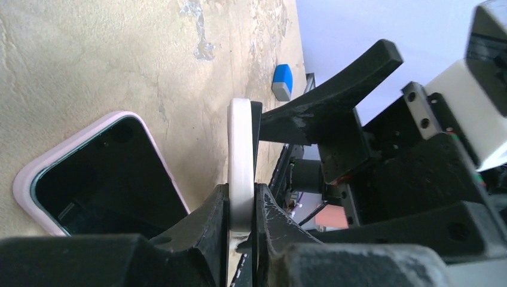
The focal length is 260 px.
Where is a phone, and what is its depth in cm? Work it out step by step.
Position in the image: (95, 188)
Edges: (44, 227), (162, 157)
Apparent size = sqrt((162 - 44)^2 + (227 - 157)^2) = 137 px
Actual size ≈ 7.7 cm
Depth = focal length * actual size / apparent size = 260 * 7.7 / 137 = 14.6 cm
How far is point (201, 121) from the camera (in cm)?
24.8
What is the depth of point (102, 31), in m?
0.152
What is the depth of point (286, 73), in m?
0.423
